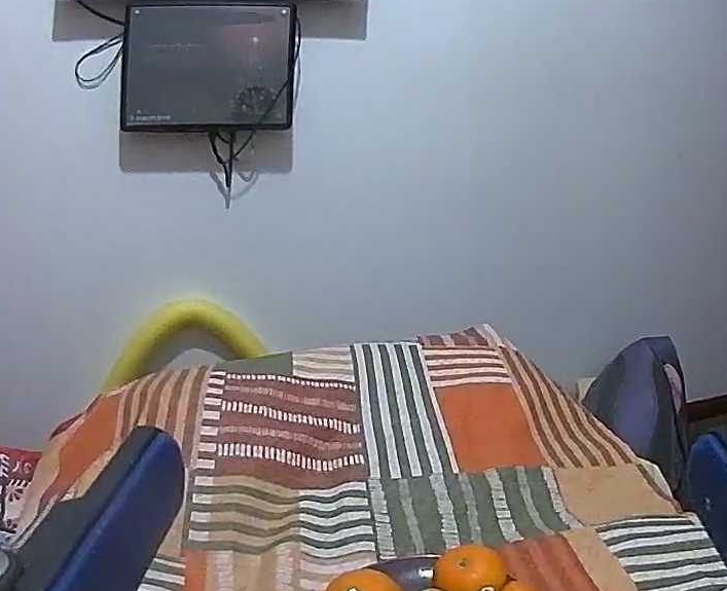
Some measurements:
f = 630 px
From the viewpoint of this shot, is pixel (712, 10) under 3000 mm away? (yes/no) yes
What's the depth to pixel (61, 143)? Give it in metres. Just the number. 1.363
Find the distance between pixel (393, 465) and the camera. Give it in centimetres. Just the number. 73.3
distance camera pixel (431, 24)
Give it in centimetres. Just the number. 147.9
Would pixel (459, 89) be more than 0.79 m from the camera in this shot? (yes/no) yes
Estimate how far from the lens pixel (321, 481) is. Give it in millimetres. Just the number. 704
